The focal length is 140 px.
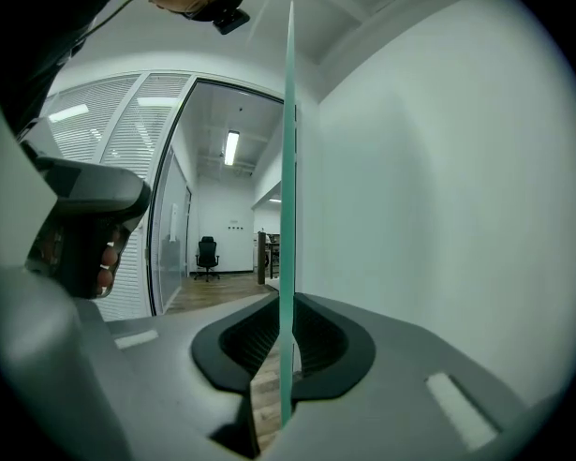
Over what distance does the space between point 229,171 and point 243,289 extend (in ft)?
9.91

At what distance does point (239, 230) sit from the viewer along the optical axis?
11.929 ft

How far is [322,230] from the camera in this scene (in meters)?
0.92

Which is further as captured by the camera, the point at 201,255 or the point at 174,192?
the point at 201,255

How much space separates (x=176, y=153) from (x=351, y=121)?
82.30 inches

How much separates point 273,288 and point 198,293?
1.37m

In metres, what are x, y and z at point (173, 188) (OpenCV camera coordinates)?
(-1.642, -0.592, 1.674)

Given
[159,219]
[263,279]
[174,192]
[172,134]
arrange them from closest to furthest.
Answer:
[172,134], [159,219], [174,192], [263,279]

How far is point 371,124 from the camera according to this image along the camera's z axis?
587mm

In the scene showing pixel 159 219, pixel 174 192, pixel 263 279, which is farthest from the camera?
pixel 263 279

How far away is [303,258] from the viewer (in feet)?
2.78

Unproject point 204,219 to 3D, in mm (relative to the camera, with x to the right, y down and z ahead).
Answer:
(-2086, -265, 3254)

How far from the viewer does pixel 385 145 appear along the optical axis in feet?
1.74

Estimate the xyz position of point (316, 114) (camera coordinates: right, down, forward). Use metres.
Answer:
(0.231, -0.968, 0.973)

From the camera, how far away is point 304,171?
0.89 metres

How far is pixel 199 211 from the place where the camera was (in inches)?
126.41

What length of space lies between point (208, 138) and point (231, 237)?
7.818 feet

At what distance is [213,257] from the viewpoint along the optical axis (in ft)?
10.05

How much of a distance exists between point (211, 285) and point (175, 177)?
2.04 meters

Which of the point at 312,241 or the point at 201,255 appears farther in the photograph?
the point at 201,255

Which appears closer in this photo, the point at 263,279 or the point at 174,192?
the point at 174,192

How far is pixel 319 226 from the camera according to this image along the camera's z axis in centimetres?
91.1

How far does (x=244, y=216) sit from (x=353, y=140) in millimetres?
3387
